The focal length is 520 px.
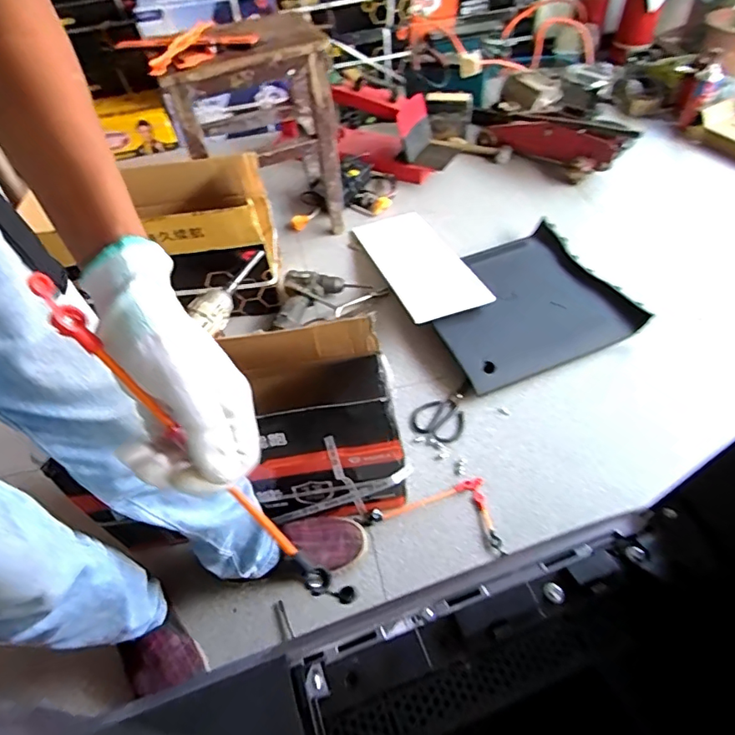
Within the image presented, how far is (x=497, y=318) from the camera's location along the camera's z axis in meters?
1.115

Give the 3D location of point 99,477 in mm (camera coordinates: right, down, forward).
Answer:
(-265, 109, 514)

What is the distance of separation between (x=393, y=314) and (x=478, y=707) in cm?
83.1

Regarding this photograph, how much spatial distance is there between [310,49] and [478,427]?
84.9cm

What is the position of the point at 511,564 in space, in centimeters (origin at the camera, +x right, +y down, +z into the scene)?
(14.4, 19.7, 52.0)

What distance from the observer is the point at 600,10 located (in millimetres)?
1891

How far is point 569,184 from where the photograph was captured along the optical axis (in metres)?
1.511

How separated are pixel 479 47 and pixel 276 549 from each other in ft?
5.705

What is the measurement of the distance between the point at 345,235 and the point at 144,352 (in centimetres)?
119.0

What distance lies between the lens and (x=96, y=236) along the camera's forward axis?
290mm

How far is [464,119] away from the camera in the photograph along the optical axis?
165.6 cm

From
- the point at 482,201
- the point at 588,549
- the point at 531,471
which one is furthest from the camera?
the point at 482,201

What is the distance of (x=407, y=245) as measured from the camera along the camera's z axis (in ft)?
4.245

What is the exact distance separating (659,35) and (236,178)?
189.9 cm

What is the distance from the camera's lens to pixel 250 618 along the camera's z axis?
0.794 meters

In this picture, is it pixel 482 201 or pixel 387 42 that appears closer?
pixel 482 201

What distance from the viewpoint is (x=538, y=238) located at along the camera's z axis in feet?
4.102

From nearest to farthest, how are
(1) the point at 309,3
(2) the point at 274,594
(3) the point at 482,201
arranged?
(2) the point at 274,594 < (3) the point at 482,201 < (1) the point at 309,3

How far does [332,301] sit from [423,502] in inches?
20.81

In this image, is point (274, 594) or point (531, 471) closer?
point (274, 594)

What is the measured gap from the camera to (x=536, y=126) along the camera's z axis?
59.44 inches

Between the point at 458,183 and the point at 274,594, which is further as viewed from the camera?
the point at 458,183

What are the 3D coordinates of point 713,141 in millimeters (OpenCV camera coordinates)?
(993, -648, 1489)
